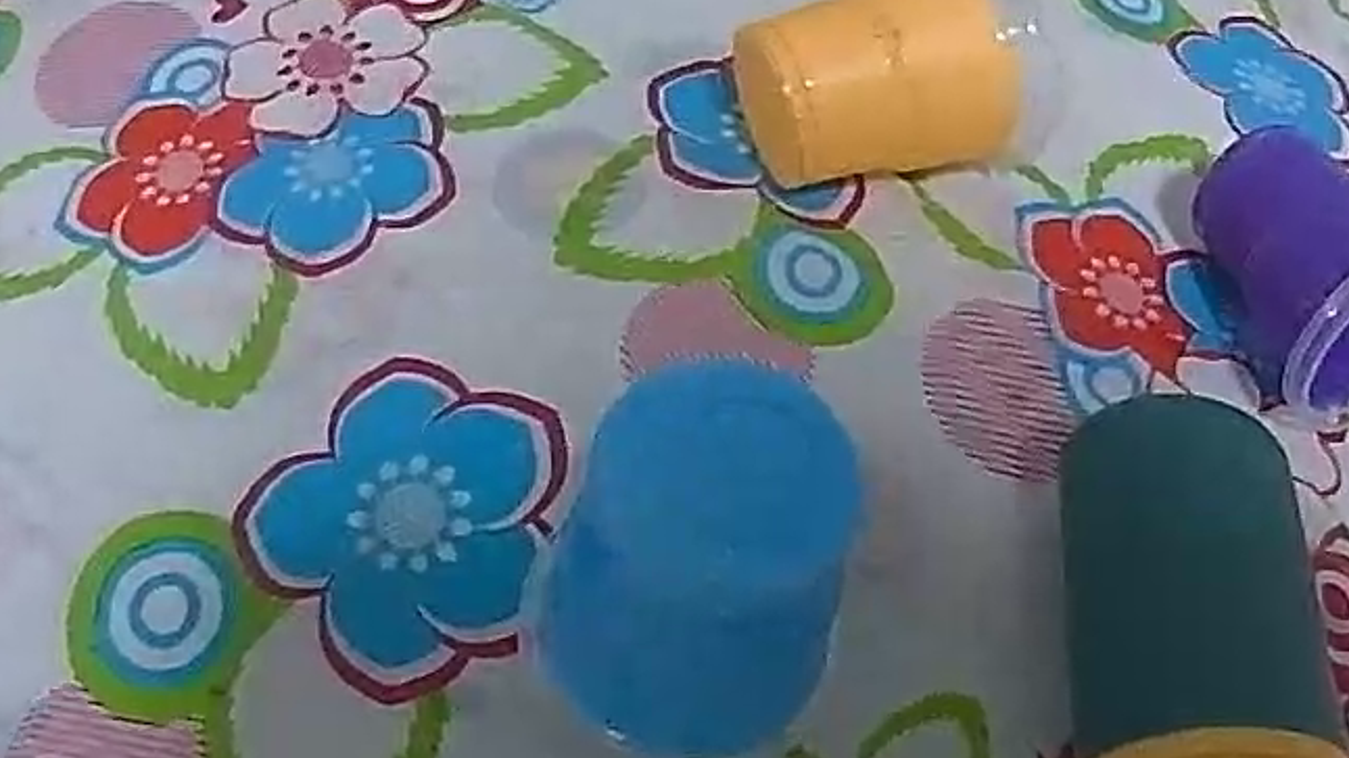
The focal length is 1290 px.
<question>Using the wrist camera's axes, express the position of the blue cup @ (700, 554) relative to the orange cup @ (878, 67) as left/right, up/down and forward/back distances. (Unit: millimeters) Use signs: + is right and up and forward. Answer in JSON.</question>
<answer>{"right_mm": -55, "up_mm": -139, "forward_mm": -114}</answer>
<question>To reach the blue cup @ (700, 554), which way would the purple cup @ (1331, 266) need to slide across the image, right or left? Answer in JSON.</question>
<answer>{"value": "left"}</answer>
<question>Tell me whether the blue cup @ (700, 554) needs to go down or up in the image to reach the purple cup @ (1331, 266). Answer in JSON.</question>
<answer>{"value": "up"}</answer>
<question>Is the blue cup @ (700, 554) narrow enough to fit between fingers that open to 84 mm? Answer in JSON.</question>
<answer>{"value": true}</answer>
